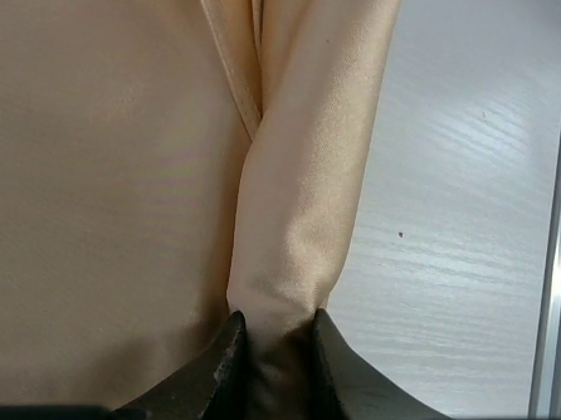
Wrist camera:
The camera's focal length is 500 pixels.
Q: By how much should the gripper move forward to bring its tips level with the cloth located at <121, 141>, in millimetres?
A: Roughly 34mm ahead of the tips.
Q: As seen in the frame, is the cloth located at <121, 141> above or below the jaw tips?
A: In the frame, the cloth located at <121, 141> is above the jaw tips.
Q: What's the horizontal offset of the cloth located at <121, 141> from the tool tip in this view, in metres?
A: For the cloth located at <121, 141>: 0.044m left.
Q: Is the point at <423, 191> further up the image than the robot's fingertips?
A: Yes.
